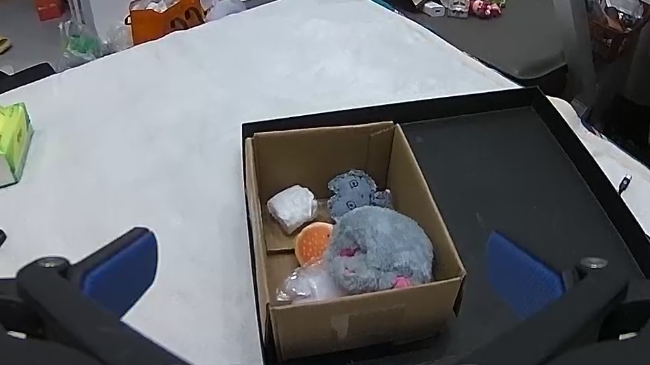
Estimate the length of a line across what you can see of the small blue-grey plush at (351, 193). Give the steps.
Real span ~ 5.4 cm
Opposite edges: (328, 200), (376, 186)
Span in pixels = sqrt((376 - 328)**2 + (200 - 186)**2) = 50 px
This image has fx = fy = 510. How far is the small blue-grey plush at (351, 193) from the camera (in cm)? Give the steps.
Distance from the camera = focal length * real span / span in pixels = 510 * 5.4 / 50 = 55.1 cm
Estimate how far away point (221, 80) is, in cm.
79.2
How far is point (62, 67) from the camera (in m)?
1.702
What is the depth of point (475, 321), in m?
0.428
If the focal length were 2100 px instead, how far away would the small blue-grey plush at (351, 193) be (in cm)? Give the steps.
Distance from the camera = focal length * real span / span in pixels = 2100 * 5.4 / 50 = 226.8 cm
